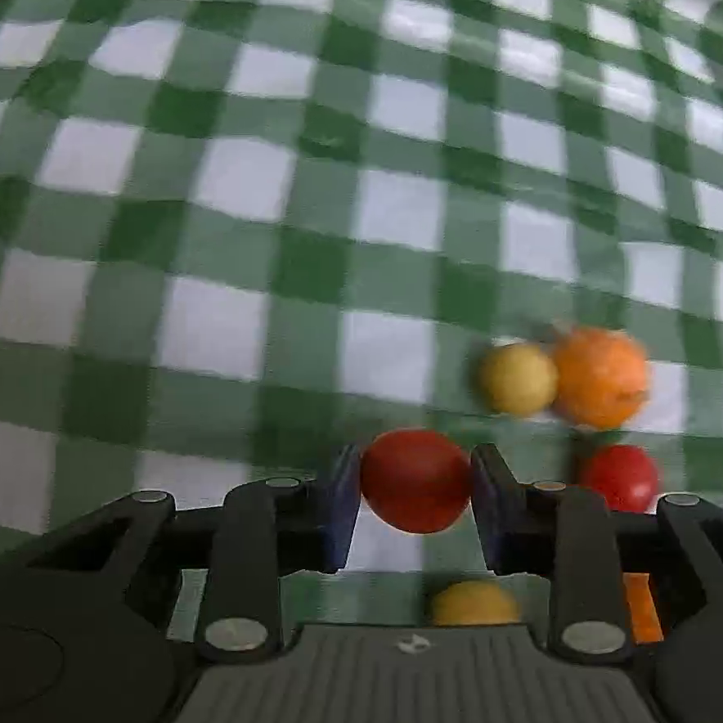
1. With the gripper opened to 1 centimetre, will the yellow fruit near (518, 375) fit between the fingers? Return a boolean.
False
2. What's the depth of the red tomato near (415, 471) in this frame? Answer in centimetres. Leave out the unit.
14.3
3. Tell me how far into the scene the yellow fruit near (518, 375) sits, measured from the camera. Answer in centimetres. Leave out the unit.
20.9
